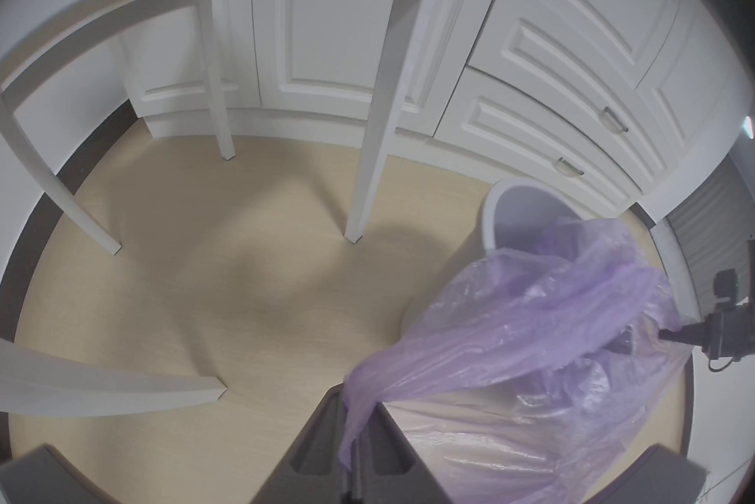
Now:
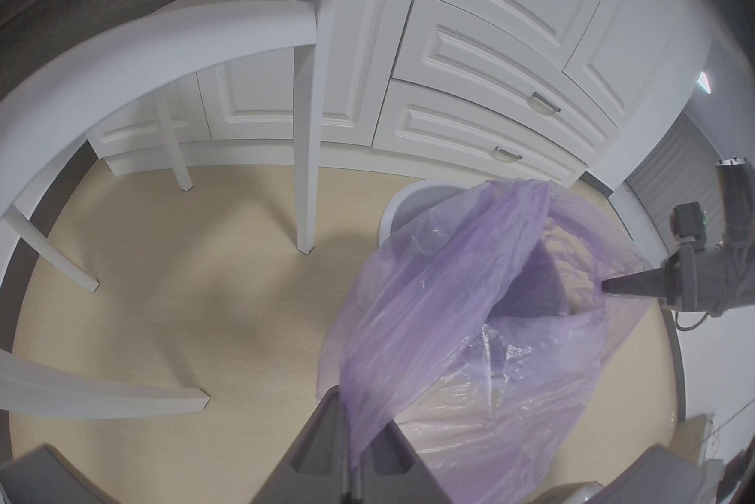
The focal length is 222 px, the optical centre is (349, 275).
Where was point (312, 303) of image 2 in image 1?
[354, 298]
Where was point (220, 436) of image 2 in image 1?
[232, 431]
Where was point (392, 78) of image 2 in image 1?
[467, 65]
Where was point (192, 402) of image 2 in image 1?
[206, 393]
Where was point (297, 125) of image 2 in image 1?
[378, 90]
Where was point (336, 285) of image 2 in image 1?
[382, 282]
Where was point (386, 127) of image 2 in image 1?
[453, 118]
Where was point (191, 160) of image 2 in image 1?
[237, 128]
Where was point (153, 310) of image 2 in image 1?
[176, 281]
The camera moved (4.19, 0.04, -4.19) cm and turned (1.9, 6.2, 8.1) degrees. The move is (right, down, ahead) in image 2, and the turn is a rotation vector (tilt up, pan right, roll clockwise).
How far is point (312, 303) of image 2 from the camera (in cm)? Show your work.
In image 1: (354, 298)
Lens distortion: small
Corrected for the turn = (354, 298) rotated by (-1.9, -6.2, -8.1) degrees = (334, 306)
Disparity in x = 334 - 312 = 22 px
Pixels from centre = 334 - 349 = -15 px
Depth = (focal length * move right - pixels from centre * move ahead) / disparity = (222 * 4.19 - (-15) * (-4.19)) / 22 = (930.18 - 62.85) / 22 = 867.33 / 22 = 39.4 cm
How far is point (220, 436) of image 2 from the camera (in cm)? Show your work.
In image 1: (232, 431)
Lens distortion: too large to triangulate
Depth ~ 26.2 cm
